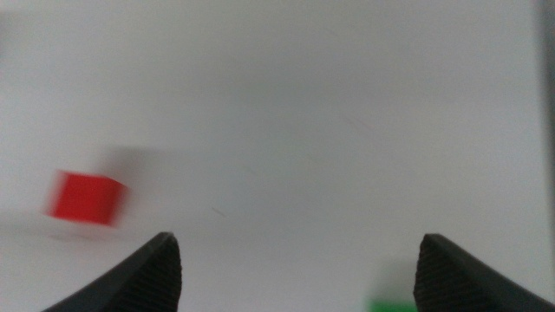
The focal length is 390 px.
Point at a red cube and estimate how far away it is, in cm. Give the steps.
Location: (88, 203)
Edges: (58, 195), (121, 202)
Apparent span = √((121 − 58)² + (202 − 195)²) = 63 px
Real span ≈ 6.8 cm
Distance = focal length × real span / apparent span = 390 × 6.8 / 63 = 42.1 cm
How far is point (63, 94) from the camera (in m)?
0.506
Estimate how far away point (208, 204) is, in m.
0.449
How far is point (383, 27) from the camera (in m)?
0.505
